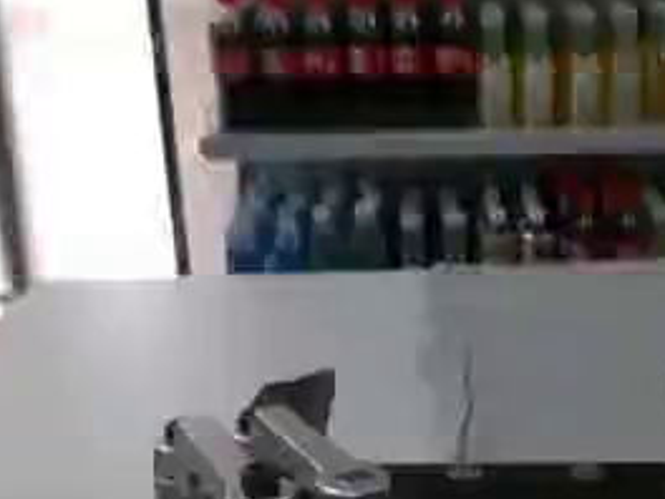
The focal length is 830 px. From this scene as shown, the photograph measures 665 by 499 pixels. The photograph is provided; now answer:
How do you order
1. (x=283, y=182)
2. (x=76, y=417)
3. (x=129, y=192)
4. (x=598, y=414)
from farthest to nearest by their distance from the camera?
(x=129, y=192), (x=283, y=182), (x=76, y=417), (x=598, y=414)

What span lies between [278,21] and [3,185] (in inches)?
43.91

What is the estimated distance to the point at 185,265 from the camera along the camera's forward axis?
1378mm

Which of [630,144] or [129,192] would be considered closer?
[630,144]

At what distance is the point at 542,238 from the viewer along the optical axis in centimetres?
138.6

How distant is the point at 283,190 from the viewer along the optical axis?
162.4 cm

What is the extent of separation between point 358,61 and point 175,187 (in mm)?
350

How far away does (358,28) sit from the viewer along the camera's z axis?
1.33 metres

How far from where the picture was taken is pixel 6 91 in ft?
6.97

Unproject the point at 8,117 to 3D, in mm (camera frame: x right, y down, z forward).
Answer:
(-775, -326, 2134)

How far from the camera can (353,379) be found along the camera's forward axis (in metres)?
0.50

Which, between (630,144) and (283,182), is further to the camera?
(283,182)

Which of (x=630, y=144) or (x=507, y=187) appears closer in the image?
(x=630, y=144)

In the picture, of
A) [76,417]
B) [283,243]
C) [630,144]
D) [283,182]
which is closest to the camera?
[76,417]

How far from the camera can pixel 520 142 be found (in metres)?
1.32

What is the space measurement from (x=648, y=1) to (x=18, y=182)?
1.58 meters

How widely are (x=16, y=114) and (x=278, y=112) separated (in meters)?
1.01

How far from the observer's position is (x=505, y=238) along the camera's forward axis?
1392mm

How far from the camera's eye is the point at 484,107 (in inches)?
52.86

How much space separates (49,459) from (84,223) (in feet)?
6.08

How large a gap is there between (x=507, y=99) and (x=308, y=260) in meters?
0.44

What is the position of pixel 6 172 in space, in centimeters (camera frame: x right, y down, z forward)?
(-78.8, -19.4, 216.9)

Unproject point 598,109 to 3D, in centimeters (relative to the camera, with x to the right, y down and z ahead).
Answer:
(44.2, -23.2, 132.8)
